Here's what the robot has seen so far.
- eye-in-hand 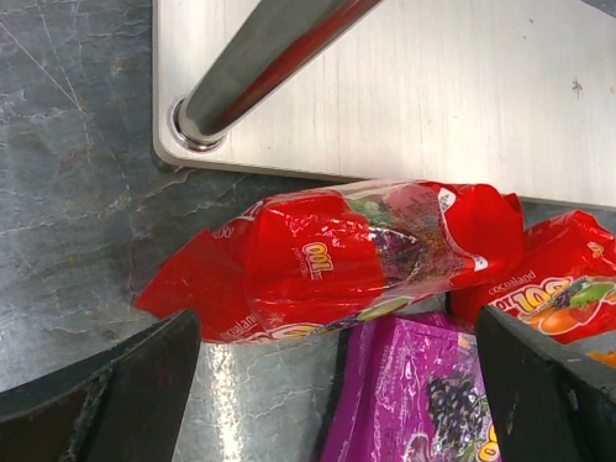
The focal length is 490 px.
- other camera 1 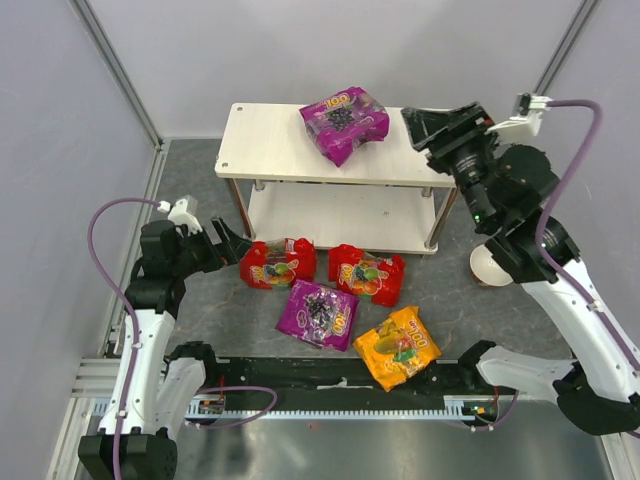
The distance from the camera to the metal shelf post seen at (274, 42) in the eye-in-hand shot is 16.3 centimeters.
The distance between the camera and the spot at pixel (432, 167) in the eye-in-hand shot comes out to 33.5 centimeters.
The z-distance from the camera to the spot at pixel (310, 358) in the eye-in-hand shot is 34.4 centimeters.
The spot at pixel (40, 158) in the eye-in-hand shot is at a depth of 27.8 centimeters.
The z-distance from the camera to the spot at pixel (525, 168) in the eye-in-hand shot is 38.6 centimeters.
